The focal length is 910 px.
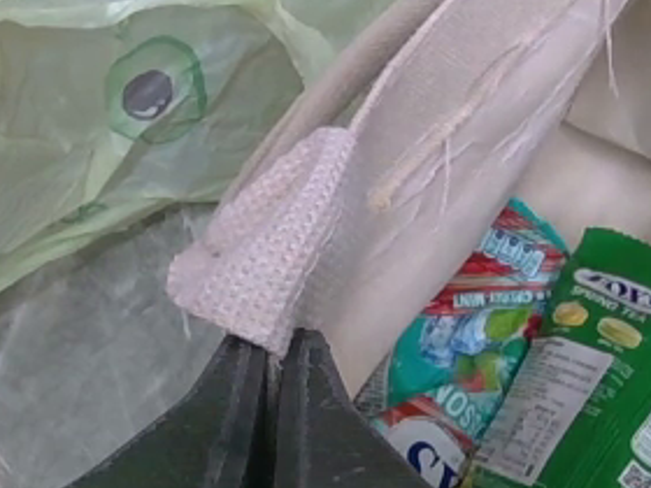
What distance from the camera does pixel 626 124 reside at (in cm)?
47.3

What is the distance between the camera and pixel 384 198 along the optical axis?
167mm

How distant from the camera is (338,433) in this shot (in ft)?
0.322

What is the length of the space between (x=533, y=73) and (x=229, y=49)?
0.184 meters

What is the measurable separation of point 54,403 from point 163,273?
73 mm

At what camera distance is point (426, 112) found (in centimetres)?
16.8

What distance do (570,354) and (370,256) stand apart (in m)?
0.209

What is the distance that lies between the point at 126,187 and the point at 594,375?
198 mm

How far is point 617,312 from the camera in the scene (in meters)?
0.363

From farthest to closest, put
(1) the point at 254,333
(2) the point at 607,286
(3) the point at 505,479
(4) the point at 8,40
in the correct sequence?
(2) the point at 607,286
(3) the point at 505,479
(4) the point at 8,40
(1) the point at 254,333

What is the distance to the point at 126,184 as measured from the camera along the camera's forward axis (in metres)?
0.368

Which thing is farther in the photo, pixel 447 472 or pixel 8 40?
pixel 447 472

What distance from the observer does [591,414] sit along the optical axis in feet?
1.115

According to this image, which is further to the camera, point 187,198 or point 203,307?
point 187,198

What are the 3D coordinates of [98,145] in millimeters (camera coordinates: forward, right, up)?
(353, -88, 38)

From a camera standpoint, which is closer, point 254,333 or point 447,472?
point 254,333

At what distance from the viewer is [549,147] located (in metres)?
0.477

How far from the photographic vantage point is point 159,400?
39.3 centimetres

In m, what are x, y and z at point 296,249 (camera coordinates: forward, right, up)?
(0.138, -0.004, -0.001)

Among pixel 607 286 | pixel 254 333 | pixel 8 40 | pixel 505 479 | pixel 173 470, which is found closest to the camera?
pixel 173 470

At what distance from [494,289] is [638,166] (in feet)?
0.521

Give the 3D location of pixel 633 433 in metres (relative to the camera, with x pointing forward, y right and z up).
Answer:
(0.332, 0.112, -0.069)

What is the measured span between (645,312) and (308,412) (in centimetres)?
28.7
